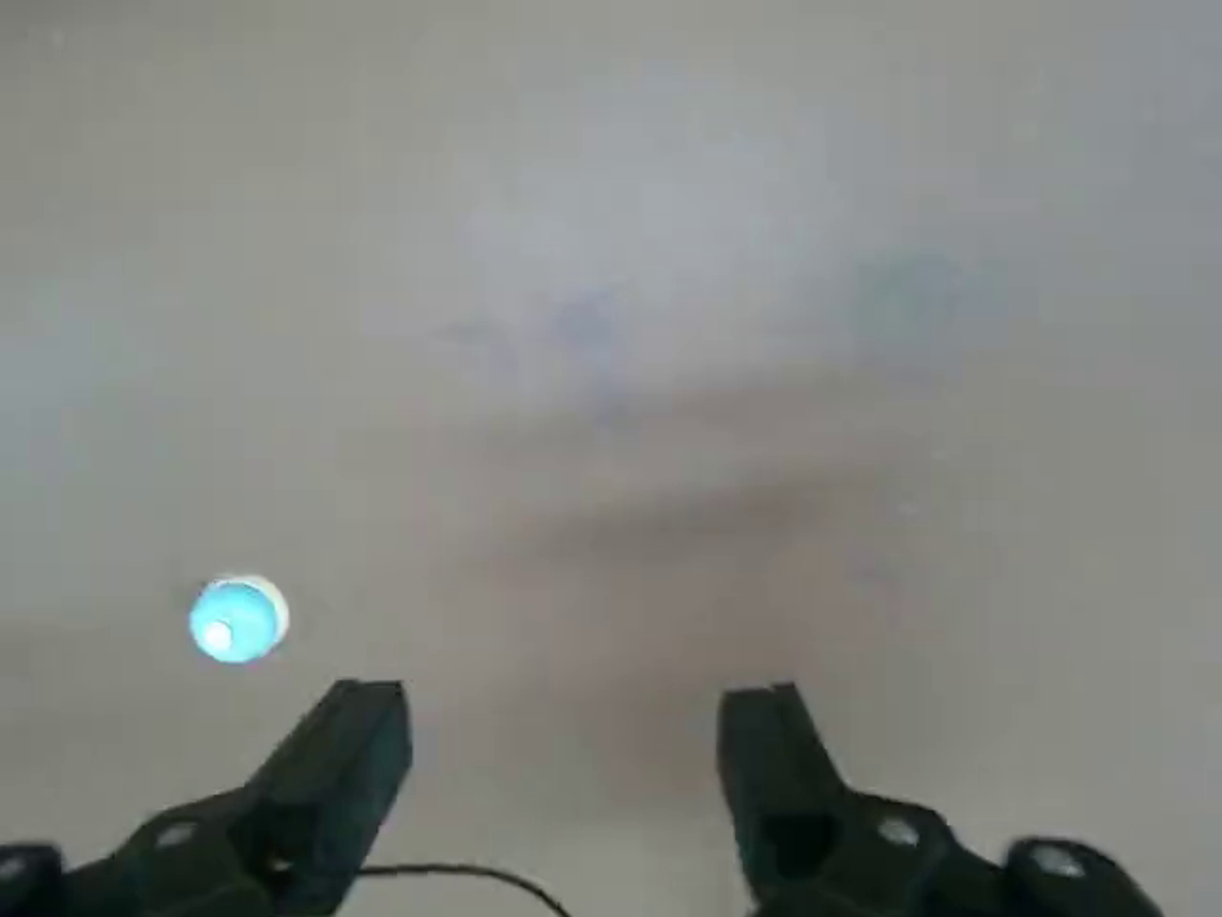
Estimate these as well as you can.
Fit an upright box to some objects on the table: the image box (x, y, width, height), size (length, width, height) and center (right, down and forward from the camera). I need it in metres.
1. blue bottle cap: [189, 575, 99, 90]; [0.055, 0.054, 0.039]; [-0.271, 0.117, 0.533] m

